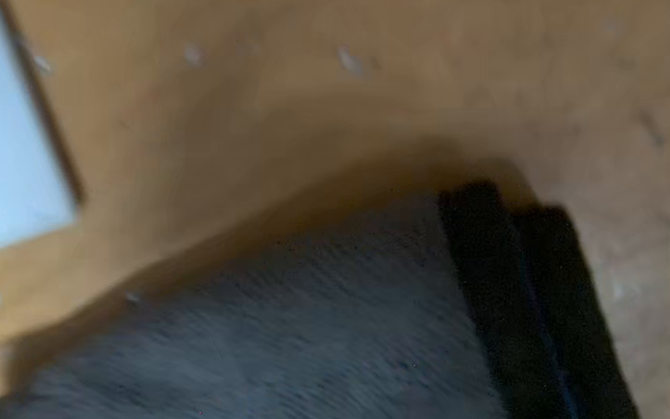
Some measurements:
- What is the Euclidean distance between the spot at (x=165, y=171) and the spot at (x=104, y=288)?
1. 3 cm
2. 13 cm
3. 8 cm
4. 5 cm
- 1
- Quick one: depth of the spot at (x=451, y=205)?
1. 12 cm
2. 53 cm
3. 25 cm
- 1
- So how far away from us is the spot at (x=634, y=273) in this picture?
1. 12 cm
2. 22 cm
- 1
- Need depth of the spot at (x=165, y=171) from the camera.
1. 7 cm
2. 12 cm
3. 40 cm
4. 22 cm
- 2
